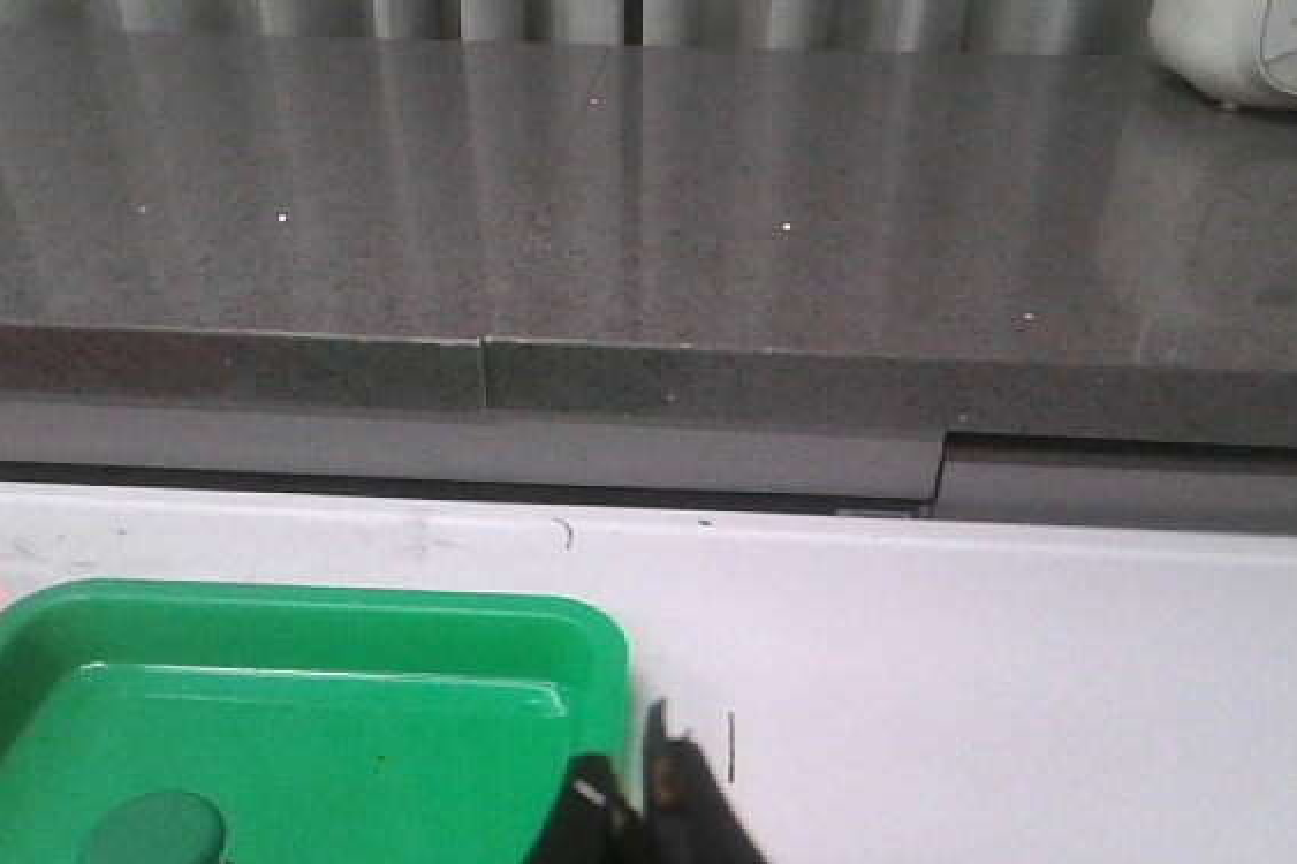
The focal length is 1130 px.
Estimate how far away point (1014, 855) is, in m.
0.405
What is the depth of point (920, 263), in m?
0.618
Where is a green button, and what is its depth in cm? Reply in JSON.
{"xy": [150, 846], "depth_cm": 30.9}
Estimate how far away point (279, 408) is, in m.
0.573
